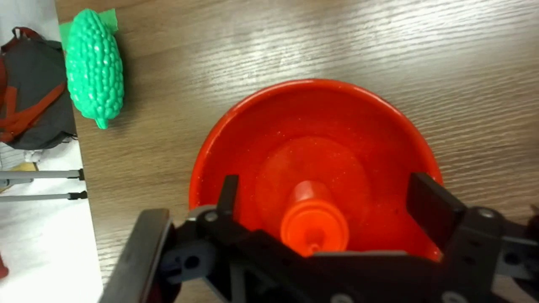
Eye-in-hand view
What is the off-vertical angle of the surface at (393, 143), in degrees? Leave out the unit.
22
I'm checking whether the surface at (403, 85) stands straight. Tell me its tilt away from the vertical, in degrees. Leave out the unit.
90
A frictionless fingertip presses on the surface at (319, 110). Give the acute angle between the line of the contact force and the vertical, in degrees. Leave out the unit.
64
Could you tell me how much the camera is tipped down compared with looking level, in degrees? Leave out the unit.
79
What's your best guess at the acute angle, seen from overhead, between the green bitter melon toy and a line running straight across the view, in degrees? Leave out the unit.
86
